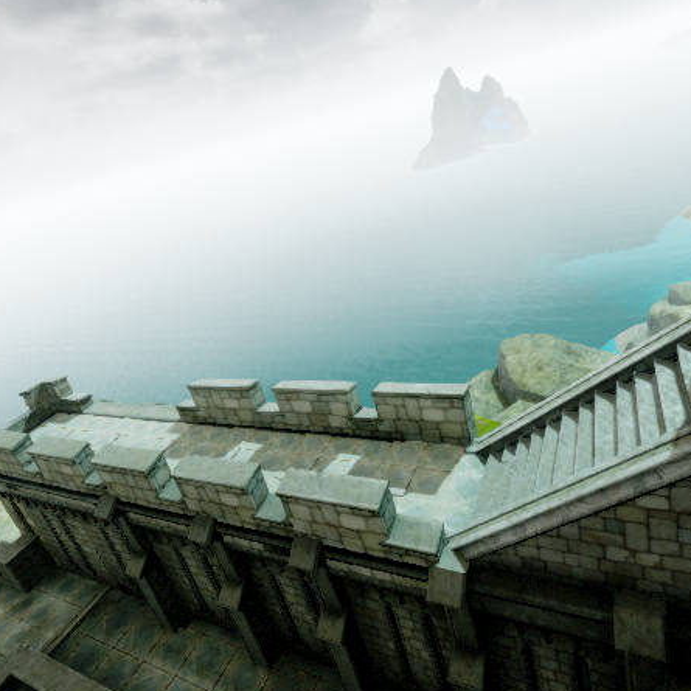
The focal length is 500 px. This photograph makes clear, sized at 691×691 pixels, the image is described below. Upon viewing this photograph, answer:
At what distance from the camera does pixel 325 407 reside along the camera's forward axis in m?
13.2

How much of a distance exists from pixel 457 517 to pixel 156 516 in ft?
24.1

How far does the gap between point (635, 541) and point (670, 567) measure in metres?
0.56

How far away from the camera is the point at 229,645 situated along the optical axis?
14214mm

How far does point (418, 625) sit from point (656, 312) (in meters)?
47.6

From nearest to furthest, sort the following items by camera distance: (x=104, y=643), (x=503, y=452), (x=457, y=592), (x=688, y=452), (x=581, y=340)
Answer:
(x=688, y=452), (x=457, y=592), (x=503, y=452), (x=104, y=643), (x=581, y=340)

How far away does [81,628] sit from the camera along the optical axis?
15982mm

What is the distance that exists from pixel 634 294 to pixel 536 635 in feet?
230

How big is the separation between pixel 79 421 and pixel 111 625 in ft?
22.5

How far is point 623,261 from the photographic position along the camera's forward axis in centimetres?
7434

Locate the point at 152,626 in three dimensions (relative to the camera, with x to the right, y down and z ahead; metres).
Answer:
(-5.83, 8.42, 15.37)

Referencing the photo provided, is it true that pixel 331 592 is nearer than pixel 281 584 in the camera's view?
Yes

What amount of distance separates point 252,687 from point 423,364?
62.2 m

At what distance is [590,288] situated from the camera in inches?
2965

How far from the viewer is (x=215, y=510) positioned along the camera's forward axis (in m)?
11.4

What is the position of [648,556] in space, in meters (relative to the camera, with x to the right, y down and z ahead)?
(4.22, 2.92, 7.30)

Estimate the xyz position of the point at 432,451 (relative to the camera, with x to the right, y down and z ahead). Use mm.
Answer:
(2026, 2436, 11944)

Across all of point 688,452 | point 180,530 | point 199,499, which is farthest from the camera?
point 180,530

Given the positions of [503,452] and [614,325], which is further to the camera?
[614,325]

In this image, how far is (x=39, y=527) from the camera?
57.6ft

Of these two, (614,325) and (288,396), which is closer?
(288,396)

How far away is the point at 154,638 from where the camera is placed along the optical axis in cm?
1498

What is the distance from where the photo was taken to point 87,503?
14254 mm
